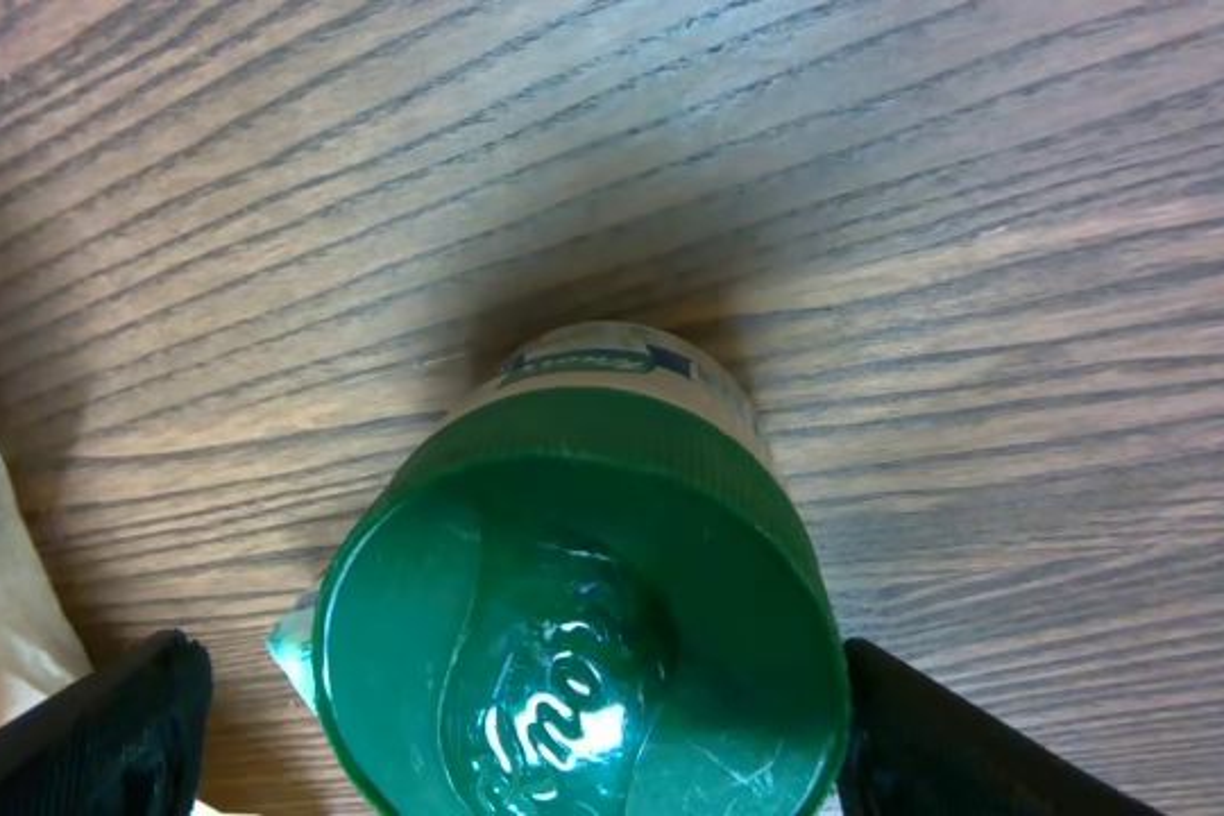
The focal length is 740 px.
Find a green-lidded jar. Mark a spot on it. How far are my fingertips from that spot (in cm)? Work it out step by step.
Where the fingertips would meet: pixel (529, 674), depth ≈ 9.5 cm
Green-lidded jar: pixel (561, 653), depth ≈ 8.7 cm
Ahead = object depth - fingertip depth = 8.7 - 9.5 = -0.8 cm
Right of the fingertips ≈ 0.4 cm
Down from the fingertips ≈ -0.5 cm
Total distance = √(ahead² + right² + down²) = √((-0.8)² + 0.4² + (-0.5)²) = 1.0 cm
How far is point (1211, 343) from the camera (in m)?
0.14
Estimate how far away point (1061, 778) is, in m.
0.06
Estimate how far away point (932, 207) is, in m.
0.14
